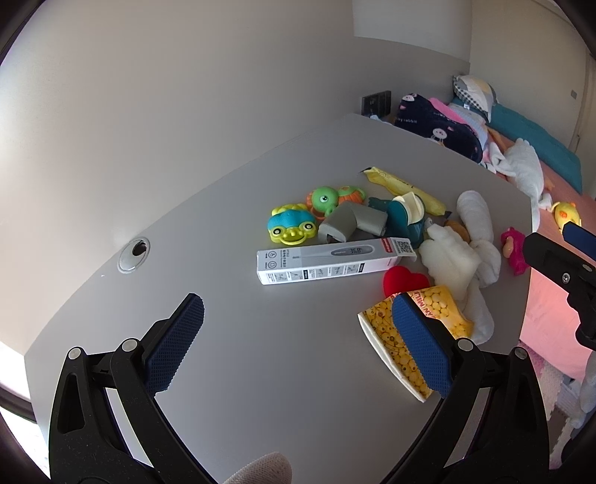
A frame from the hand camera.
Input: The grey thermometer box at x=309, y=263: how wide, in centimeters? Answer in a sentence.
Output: The span of the grey thermometer box at x=309, y=263 from edge to edge is 3.4 centimeters.
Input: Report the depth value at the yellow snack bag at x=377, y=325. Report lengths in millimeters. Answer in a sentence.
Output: The distance between the lens and the yellow snack bag at x=377, y=325 is 175 millimeters.
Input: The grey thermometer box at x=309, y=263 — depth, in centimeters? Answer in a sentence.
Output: In this image, the depth of the grey thermometer box at x=309, y=263 is roughly 22.2 centimeters.
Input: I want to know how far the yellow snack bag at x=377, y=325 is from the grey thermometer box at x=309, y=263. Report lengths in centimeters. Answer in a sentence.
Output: The yellow snack bag at x=377, y=325 and the grey thermometer box at x=309, y=263 sit about 8.8 centimeters from each other.
